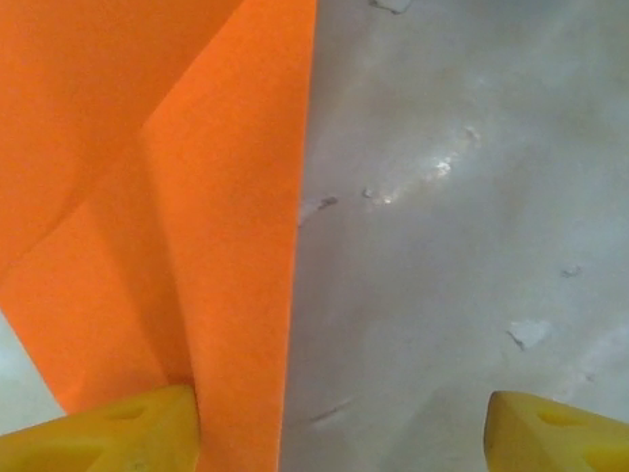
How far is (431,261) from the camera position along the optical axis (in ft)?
0.369

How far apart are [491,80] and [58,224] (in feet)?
0.319

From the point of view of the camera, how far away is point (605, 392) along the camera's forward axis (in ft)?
0.362

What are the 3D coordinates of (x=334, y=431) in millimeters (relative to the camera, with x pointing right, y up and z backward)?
(4, -41, -112)

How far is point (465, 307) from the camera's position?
0.368ft

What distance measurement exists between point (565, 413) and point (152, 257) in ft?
0.263

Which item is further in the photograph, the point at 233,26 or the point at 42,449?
the point at 233,26

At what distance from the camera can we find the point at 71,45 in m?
0.115

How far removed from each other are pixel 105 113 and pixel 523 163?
90mm

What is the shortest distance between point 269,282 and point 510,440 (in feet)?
0.166

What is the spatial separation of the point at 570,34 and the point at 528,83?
0.015 meters

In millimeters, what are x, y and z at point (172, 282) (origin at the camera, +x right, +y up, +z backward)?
(-28, -9, -108)

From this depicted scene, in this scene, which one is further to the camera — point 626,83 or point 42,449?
point 626,83

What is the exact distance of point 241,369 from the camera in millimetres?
104

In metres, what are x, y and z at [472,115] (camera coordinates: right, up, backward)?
(0.034, 0.026, -0.113)

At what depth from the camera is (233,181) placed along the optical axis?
10.5cm

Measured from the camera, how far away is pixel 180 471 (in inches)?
3.44

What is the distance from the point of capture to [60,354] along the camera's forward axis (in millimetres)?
113

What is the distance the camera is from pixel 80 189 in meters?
0.114

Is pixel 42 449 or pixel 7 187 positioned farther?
pixel 7 187
